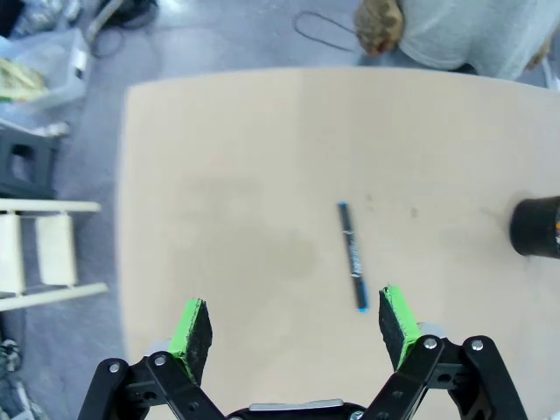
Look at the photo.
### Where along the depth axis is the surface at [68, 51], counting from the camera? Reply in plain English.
About 1329 mm.

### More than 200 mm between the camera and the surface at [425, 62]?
yes

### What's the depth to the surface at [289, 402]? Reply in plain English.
Around 359 mm.

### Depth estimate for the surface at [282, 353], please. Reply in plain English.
Close to 363 mm.

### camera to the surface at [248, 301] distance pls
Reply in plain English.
I'd say 367 mm.

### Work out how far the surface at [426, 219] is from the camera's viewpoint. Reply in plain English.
357 mm.

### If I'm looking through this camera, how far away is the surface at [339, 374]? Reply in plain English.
Somewhere near 358 mm.

